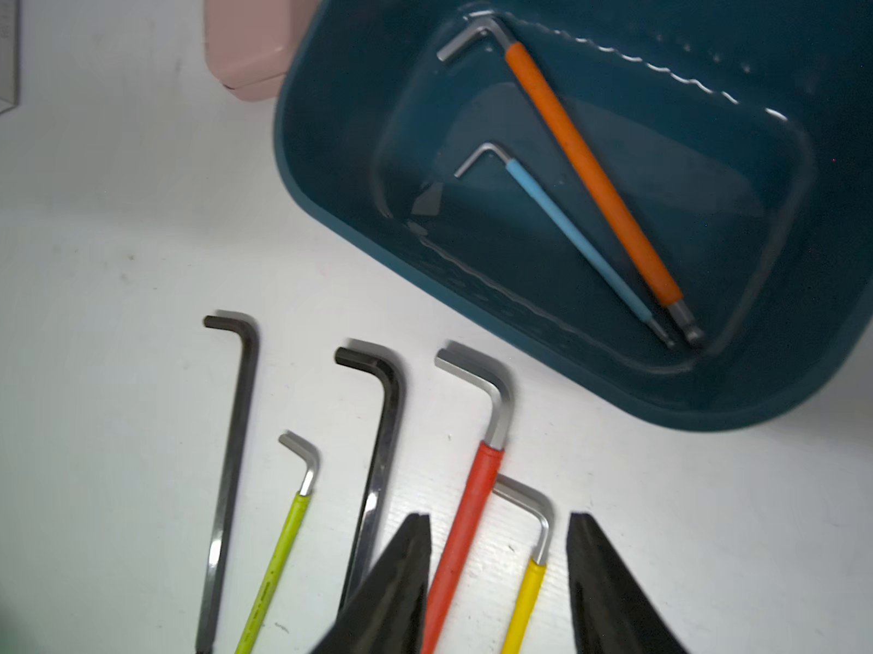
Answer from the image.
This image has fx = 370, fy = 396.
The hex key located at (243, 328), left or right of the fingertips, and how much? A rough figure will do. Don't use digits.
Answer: left six inches
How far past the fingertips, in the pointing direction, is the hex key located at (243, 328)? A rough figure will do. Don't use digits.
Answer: six inches
